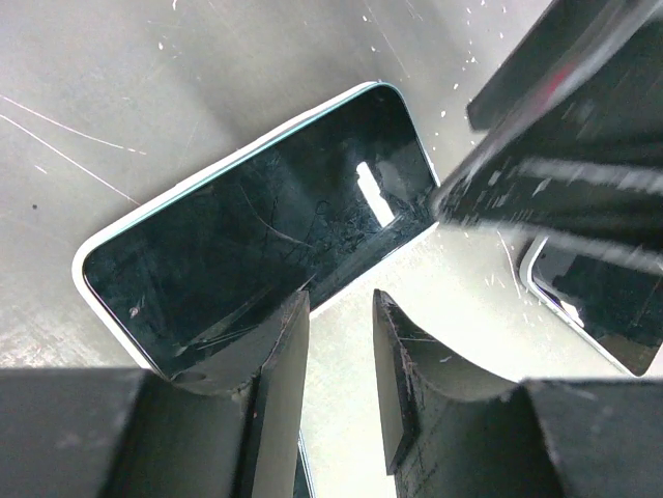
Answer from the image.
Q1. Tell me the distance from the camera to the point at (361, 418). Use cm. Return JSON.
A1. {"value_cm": 20.8}

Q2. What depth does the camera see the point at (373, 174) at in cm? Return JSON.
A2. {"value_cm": 18.2}

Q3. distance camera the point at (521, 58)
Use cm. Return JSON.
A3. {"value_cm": 14.9}

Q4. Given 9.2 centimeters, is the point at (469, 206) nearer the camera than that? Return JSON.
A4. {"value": false}

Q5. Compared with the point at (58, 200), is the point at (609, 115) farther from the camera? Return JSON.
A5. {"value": false}

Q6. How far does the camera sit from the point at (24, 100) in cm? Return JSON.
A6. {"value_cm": 14.1}

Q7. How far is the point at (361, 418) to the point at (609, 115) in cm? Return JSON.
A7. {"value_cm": 17.3}

